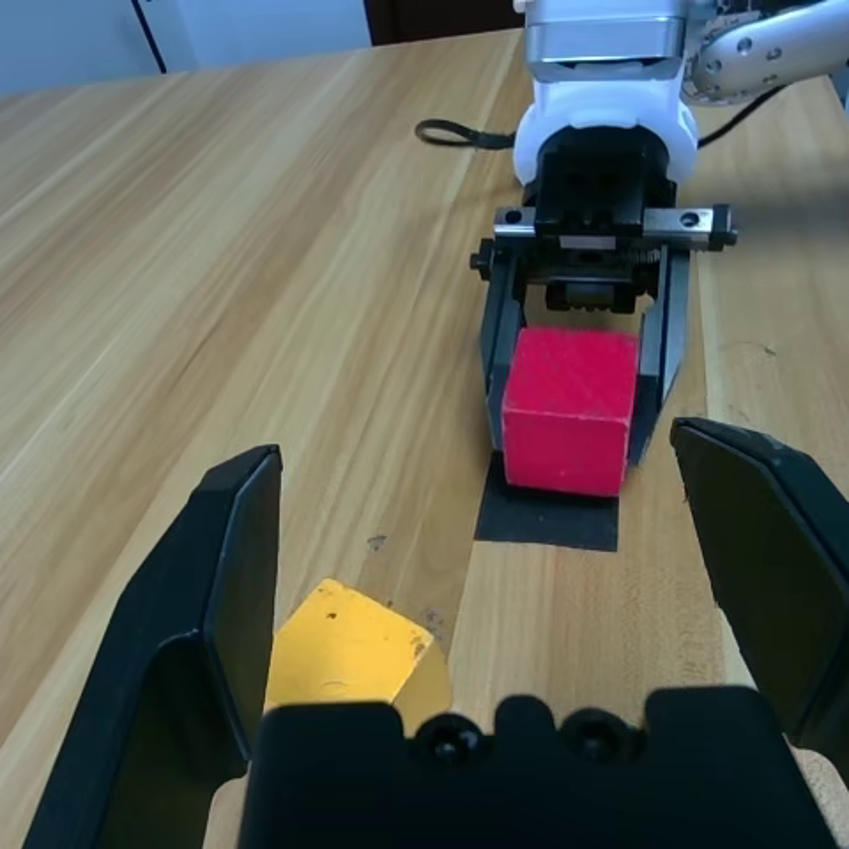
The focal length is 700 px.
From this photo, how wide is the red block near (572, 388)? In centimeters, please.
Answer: 4.0
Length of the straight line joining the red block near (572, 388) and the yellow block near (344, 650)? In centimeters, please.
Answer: 11.0
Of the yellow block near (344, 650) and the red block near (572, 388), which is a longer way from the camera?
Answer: red block
